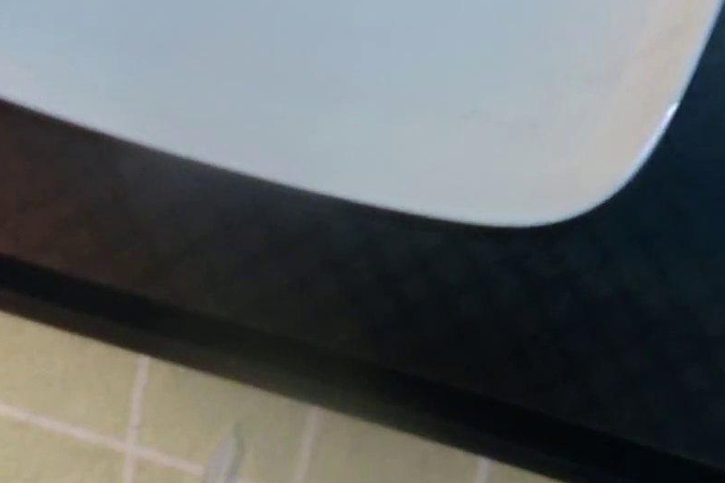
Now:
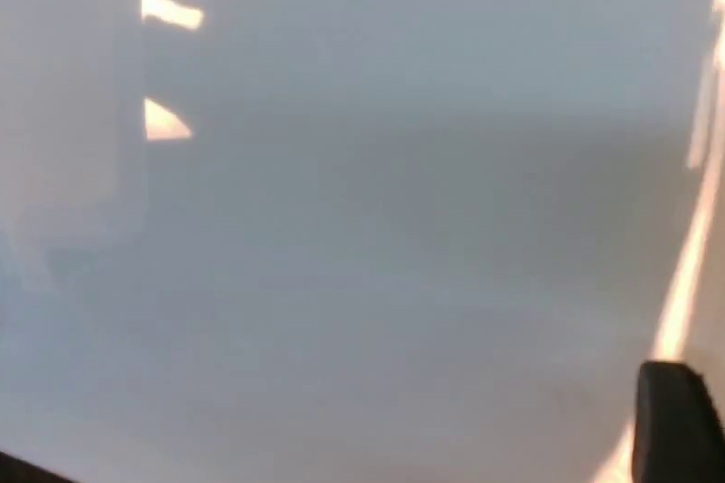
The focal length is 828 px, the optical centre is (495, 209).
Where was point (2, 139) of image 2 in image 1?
out of view
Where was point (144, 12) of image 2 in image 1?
out of view
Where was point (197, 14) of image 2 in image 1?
out of view
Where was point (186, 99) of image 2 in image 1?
out of view
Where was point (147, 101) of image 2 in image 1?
out of view
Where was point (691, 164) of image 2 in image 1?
out of view
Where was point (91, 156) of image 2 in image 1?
out of view
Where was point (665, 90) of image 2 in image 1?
out of view
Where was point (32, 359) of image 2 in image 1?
out of view
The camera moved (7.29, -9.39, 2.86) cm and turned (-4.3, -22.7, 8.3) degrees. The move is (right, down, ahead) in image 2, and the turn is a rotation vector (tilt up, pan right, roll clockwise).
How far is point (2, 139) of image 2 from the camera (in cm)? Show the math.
Same point in image 1: out of view, so can't triangulate
Depth by eye ≈ 21.5 cm
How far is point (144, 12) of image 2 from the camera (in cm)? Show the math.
Same point in image 1: out of view, so can't triangulate
Depth by eye ≈ 18.5 cm
